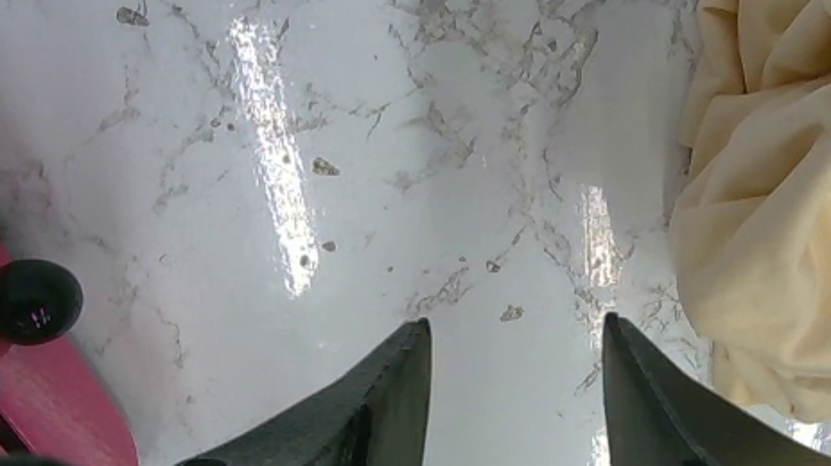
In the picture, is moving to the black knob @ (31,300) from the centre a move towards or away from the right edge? Away from
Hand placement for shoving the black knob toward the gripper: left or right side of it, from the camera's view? Left
